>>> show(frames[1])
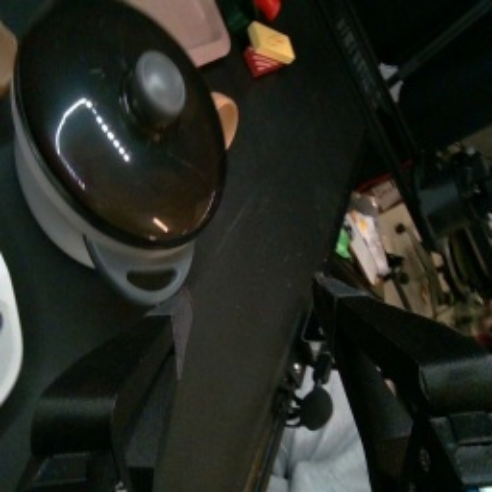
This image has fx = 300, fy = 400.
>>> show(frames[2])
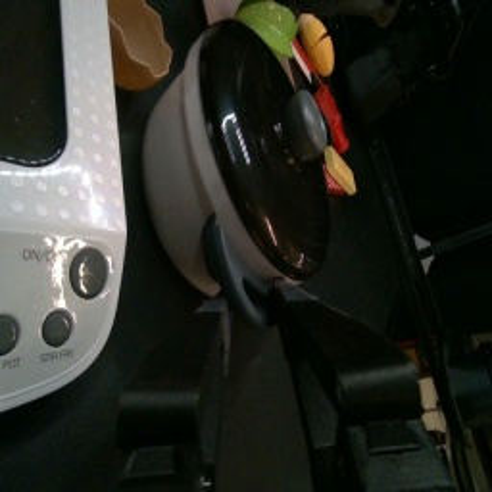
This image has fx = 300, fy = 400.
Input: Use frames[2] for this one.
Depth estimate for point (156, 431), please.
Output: 6.9 centimeters
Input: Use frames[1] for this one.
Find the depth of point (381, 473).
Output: 9.8 centimeters
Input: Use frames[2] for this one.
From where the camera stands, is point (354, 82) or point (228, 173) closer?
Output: point (228, 173)
